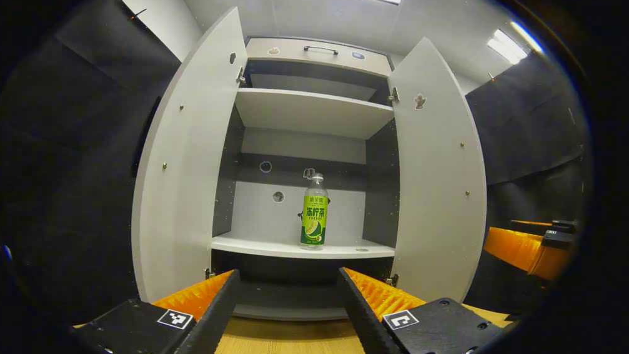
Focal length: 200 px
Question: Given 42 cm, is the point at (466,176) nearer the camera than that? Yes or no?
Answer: Yes.

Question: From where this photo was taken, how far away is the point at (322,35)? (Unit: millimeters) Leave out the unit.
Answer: 1389

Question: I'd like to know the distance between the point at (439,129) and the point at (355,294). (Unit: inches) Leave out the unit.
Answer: 15.5

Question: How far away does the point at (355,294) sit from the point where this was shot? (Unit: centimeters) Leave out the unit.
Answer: 10.6

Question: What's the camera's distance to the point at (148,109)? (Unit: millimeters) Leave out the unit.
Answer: 759

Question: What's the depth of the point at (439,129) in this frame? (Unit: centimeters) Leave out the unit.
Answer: 35.1

